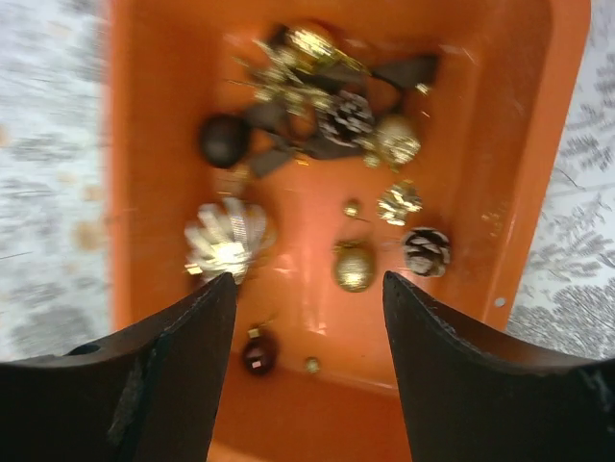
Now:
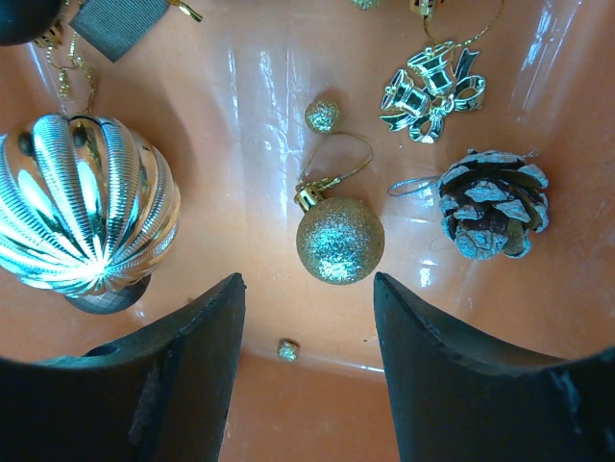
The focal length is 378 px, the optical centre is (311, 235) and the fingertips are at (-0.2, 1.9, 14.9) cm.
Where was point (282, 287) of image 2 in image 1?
[315, 311]
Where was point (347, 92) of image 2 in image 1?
[362, 200]
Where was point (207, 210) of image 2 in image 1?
[286, 255]
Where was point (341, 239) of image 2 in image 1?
[356, 265]
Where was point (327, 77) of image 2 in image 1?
[353, 193]
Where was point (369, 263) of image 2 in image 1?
[368, 278]
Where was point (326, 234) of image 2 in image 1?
[348, 263]
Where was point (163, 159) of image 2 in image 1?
[273, 223]
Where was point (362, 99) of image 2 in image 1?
[368, 204]
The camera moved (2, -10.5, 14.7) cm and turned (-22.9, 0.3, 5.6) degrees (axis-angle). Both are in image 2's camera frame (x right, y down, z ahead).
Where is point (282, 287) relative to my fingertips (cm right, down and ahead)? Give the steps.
Same point in image 1: (315, 311)
Lens distortion: small
With the camera's turn undone = (315, 311) rotated by (22.9, -0.3, -5.6) degrees = (313, 157)
Parallax in y = 157 - 287 = -130 px
Pixels from centre = 157 - 235 = -78 px
Depth = (focal length * move down - pixels from centre * move ahead) / parallax = (378 * (-10.5) - (-78) * 14.7) / (-130) = (-3969 - (-1146.6)) / (-130) = -2822.4 / (-130) = 21.7 cm
Right of the camera = (x - centre x) * depth / focal length = (282 - 311) * 21.7 / 378 = -1.7 cm
Down from the camera = (y - centre y) * depth / focal length = (287 - 235) * 21.7 / 378 = 3.0 cm
From the fingertips = (right, down, depth) - fingertips = (-1.7, 3.0, 21.7) - (-0.2, 1.9, 14.9) = (-1.5, 1.1, 6.8) cm
If I closed now, would that point be between the fingertips? no
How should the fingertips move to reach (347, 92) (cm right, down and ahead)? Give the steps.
Same point in image 1: (362, 200)
Lens distortion: small
With the camera's turn undone = (362, 200) rotated by (22.9, -0.3, -5.6) degrees = (354, 27)
Parallax in y = 27 - 92 = -65 px
Pixels from centre = 27 - 235 = -208 px
Depth = (focal length * move down - pixels from centre * move ahead) / parallax = (378 * (-10.5) - (-208) * 14.7) / (-65) = (-3969 - (-3057.6)) / (-65) = -911.4 / (-65) = 14.0 cm
Right of the camera = (x - centre x) * depth / focal length = (347 - 311) * 14.0 / 378 = 1.3 cm
Down from the camera = (y - centre y) * depth / focal length = (92 - 235) * 14.0 / 378 = -5.3 cm
From the fingertips = (right, down, depth) - fingertips = (1.3, -5.3, 14.0) - (-0.2, 1.9, 14.9) = (1.5, -7.2, -0.9) cm
If I closed now, would that point be between the fingertips? no
